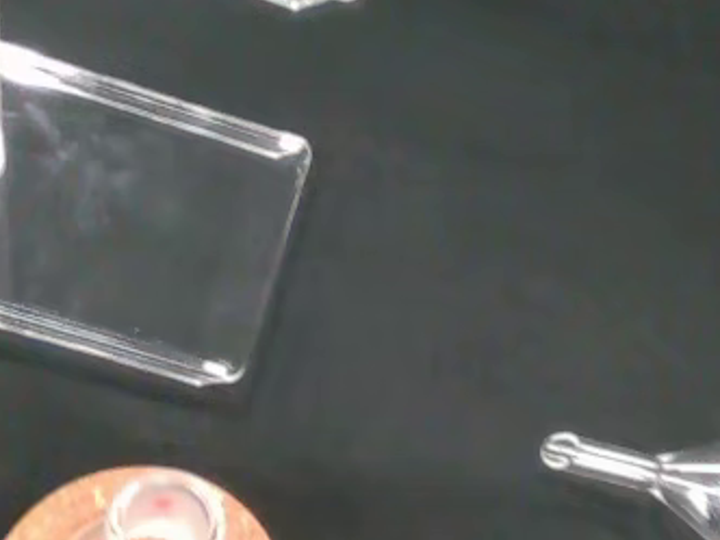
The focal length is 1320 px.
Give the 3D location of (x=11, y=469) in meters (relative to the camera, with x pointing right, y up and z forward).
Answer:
(-0.100, -0.057, 0.391)

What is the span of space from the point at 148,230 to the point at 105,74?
63 millimetres

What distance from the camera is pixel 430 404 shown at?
426 millimetres

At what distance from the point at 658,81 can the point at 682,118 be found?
18 mm

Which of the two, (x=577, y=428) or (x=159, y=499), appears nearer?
(x=159, y=499)

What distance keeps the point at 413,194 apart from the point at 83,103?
11.6cm

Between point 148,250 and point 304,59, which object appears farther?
point 304,59

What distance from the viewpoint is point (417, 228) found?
18.00 inches

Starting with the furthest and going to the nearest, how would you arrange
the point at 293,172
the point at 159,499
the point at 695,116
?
1. the point at 695,116
2. the point at 293,172
3. the point at 159,499

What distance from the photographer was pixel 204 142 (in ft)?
1.497

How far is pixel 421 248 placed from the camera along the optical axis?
45.4 centimetres

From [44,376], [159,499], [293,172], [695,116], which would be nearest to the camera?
[159,499]

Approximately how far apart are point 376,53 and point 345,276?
96 mm

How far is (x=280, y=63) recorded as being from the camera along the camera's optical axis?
479 mm

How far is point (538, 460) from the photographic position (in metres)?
0.424

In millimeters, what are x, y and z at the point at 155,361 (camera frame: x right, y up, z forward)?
(-63, -28, 415)

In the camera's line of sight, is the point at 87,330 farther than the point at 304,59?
No

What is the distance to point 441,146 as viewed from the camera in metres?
0.476

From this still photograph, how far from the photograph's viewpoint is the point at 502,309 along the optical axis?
448 mm

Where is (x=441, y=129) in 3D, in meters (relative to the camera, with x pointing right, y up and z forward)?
(0.030, 0.051, 0.479)

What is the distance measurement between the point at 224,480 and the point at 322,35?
6.91 inches

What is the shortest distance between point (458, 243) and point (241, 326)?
0.083 m

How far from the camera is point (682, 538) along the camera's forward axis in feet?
1.381
